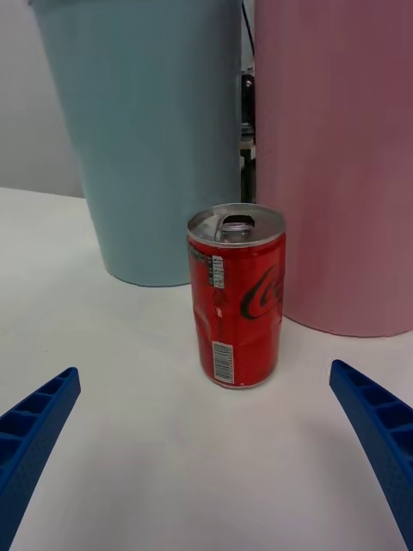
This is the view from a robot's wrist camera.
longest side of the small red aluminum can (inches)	4.4
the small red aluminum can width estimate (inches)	2.0
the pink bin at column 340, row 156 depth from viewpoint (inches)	7.2
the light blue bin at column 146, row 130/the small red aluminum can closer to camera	small red aluminum can
